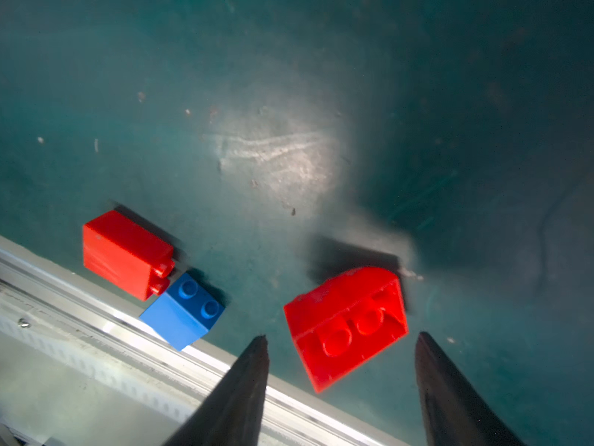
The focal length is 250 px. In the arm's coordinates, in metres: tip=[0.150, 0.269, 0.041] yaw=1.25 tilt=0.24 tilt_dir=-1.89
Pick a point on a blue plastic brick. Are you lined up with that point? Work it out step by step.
Blue plastic brick: pixel (182, 314)
Where the gripper would land: (335, 338)
Gap right in the picture ≈ -0.089 m
Gap up in the picture ≈ -0.022 m, ignoring height (the point only appears above the landing spot because of the viewpoint)
Picture right, in the arm's axes = (cos(yaw), sin(yaw)) = (cos(1.25), sin(1.25)) = (0.315, 0.949)
Picture up, in the arm's axes = (-sin(yaw), cos(yaw)) = (-0.949, 0.315)
Move = gap right × picture right + gap up × picture up = -0.089 × (0.315, 0.949) + (-0.022) × (-0.949, 0.315) = (-0.007, -0.091) m
New position = tip + move = (0.150, 0.269) + (-0.007, -0.091) = (0.143, 0.178) m
Distance to move = √((-0.007)² + (-0.091)²) = 0.091 m
Lined up (within 0.02 m)? 0.091 ≥ 0.02, so no
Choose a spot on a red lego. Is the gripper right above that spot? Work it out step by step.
Red lego: pixel (348, 319)
Where the gripper would land: (335, 338)
Gap right in the picture ≈ 0.003 m
Gap up in the picture ≈ 0.003 m
Picture right, in the arm's axes = (cos(yaw), sin(yaw)) = (cos(1.25), sin(1.25)) = (0.315, 0.949)
Picture up, in the arm's axes = (-sin(yaw), cos(yaw)) = (-0.949, 0.315)
Move = gap right × picture right + gap up × picture up = 0.003 × (0.315, 0.949) + 0.003 × (-0.949, 0.315) = (-0.002, 0.004) m
New position = tip + move = (0.150, 0.269) + (-0.002, 0.004) = (0.148, 0.273) m
Distance to move = √((-0.002)² + 0.004²) = 0.004 m
Lined up (within 0.02 m)? 0.004 < 0.02, so yes
